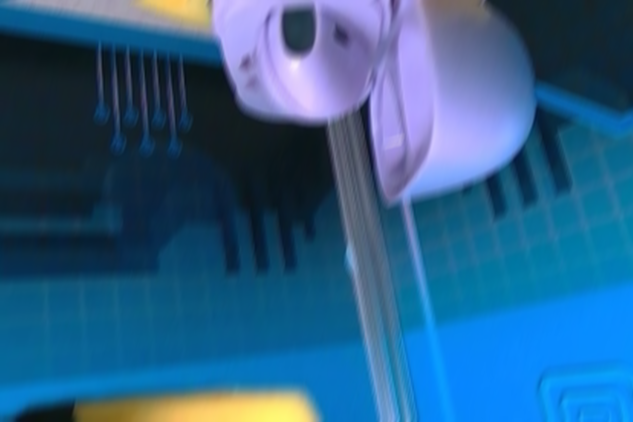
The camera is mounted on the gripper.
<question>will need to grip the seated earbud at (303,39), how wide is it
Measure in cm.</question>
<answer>1.3 centimetres.</answer>
